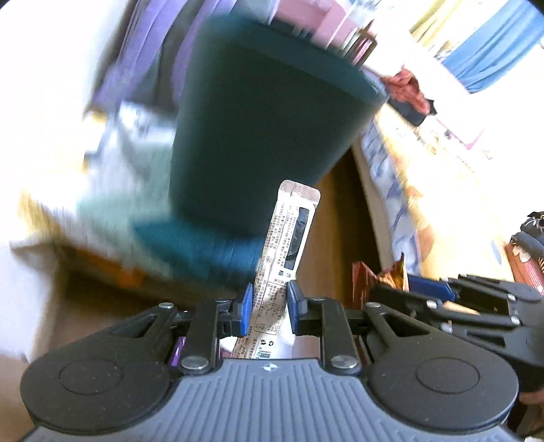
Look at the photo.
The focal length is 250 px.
Q: depth of the long white printed wrapper located at (289,234)
I need it in centimetres. Number only.
A: 14.0
Q: How far into the scene is the dark teal bin located at (261,125), counting from the camera in centimetres? Number only.
A: 22.3
Q: For the spot at (129,404) and the spot at (357,241), which is farther from the camera?
A: spot at (357,241)
Q: Work out which of the spot at (482,201) and the spot at (201,394) is closer to the camera.
A: spot at (201,394)
